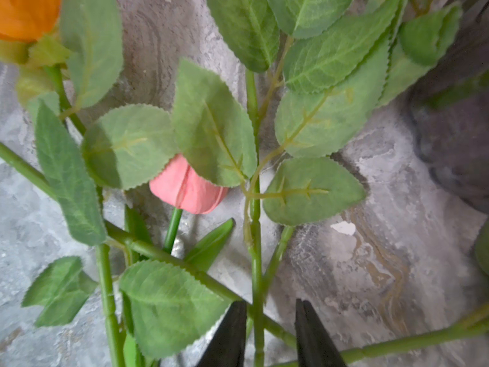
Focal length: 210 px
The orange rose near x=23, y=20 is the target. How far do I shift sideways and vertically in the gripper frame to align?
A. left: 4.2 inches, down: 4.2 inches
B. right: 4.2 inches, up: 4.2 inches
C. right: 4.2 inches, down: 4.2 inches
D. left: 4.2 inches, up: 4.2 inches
D
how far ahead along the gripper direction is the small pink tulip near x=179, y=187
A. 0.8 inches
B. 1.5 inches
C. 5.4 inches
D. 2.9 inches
A
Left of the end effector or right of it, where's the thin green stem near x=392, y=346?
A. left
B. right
B
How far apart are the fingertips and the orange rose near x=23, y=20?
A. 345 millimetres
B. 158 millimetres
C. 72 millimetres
B
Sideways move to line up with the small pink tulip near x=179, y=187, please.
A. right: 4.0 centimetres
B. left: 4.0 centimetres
B
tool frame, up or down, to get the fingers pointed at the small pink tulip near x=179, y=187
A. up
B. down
A
